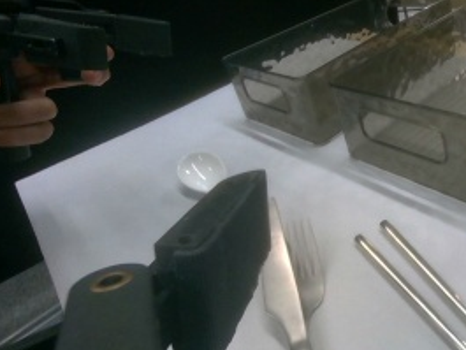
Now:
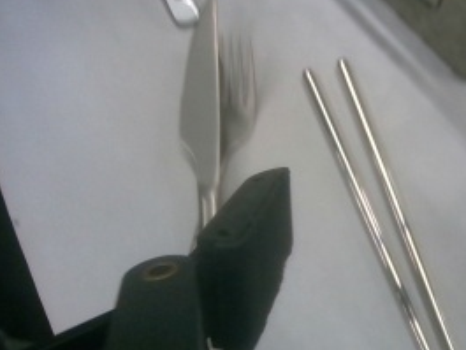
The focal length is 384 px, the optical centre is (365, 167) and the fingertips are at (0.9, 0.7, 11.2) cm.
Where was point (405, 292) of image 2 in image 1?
out of view
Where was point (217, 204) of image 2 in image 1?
out of view
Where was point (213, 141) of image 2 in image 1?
[296, 304]
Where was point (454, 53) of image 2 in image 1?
out of view
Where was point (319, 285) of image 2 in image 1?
out of view
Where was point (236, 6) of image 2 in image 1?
[288, 209]
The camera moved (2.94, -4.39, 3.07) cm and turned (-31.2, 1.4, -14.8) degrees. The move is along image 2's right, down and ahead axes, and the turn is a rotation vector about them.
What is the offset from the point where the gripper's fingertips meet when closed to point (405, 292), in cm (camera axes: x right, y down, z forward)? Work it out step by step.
Same point in image 1: out of view, so can't triangulate
Estimated depth ≈ 18.2 cm
Right of the camera = (x - centre x) * depth / focal length = (405 - 365) * 18.2 / 384 = 1.9 cm
Down from the camera = (y - centre y) * depth / focal length = (292 - 167) * 18.2 / 384 = 5.9 cm
From the fingertips = (right, down, depth) - fingertips = (1.9, 5.9, 18.2) - (0.9, 0.7, 11.2) = (1.0, 5.2, 7.0) cm
Between the fingers? no
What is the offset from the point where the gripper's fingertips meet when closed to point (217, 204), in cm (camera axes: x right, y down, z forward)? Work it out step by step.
Same point in image 1: out of view, so can't triangulate
Estimated depth ≈ 18.9 cm
Right of the camera = (x - centre x) * depth / focal length = (217 - 365) * 18.9 / 384 = -7.3 cm
Down from the camera = (y - centre y) * depth / focal length = (204 - 167) * 18.9 / 384 = 1.8 cm
From the fingertips = (right, down, depth) - fingertips = (-7.3, 1.8, 18.9) - (0.9, 0.7, 11.2) = (-8.2, 1.1, 7.7) cm
Between the fingers? no
